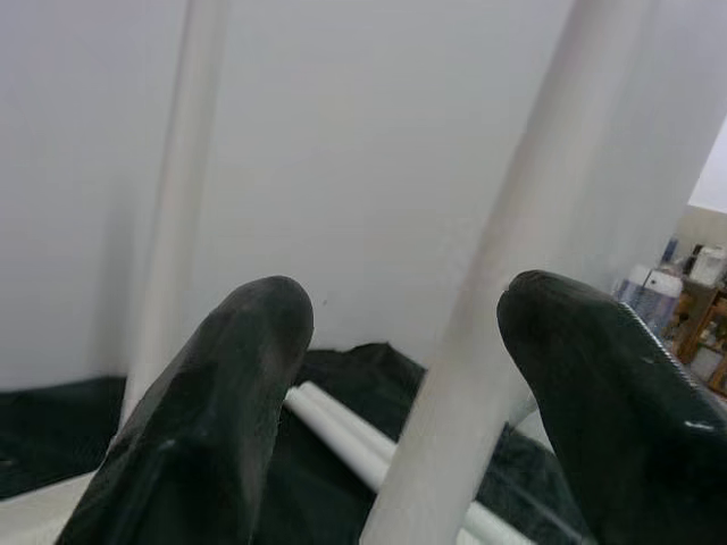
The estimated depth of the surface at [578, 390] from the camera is 2.8 inches.
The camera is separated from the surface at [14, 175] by 13.5 inches.
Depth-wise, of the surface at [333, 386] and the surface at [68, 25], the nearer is the surface at [68, 25].
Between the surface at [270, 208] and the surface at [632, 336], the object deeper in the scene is the surface at [270, 208].
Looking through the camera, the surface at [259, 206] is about 19.1 inches away.
